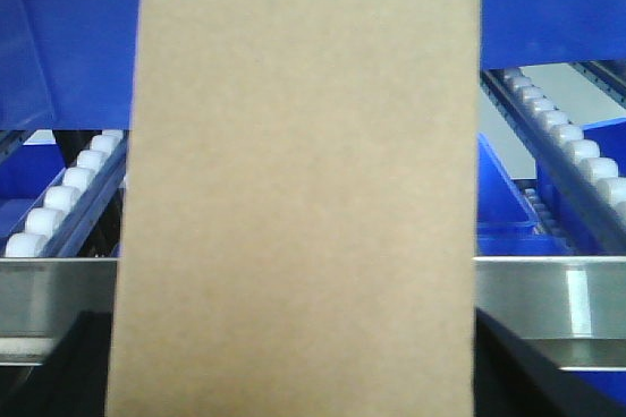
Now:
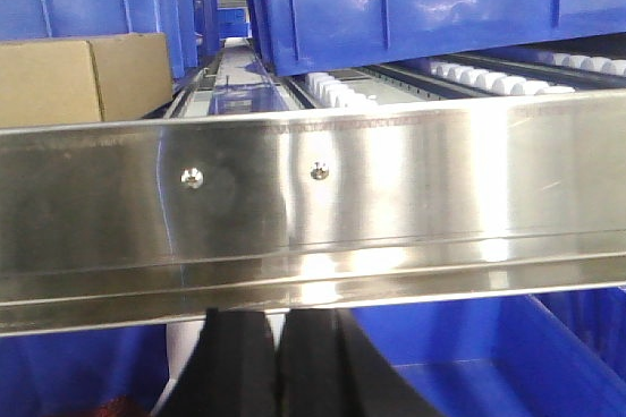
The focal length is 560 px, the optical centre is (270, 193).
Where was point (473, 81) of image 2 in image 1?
[536, 116]
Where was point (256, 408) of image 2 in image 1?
on the gripper
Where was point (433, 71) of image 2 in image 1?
[506, 81]
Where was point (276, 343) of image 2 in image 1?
on the gripper
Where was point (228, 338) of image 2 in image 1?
on the gripper
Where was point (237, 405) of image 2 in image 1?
on the gripper
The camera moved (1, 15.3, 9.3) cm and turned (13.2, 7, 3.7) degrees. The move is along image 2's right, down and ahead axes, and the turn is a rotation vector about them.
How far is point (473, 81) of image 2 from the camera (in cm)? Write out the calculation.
Match in image 1: (536, 116)
Lens distortion: small
Without the rotation = (536, 116) rotated by (-13.2, -7, -3.7) degrees = (453, 232)
Disparity in y = 232 - 81 = 151 px
Pixels from centre = 232 - 193 = 39 px
Depth = (focal length × move down - pixels from centre × move ahead) / disparity = (560 × 15.3 - 39 × 9.3) / 151 = (8568 - 362.7) / 151 = 8205.3 / 151 = 54.3 cm
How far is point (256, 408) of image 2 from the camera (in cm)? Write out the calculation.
Match in image 1: it moves with the camera, so can't triangulate
Depth by eye ≈ 7.8 cm
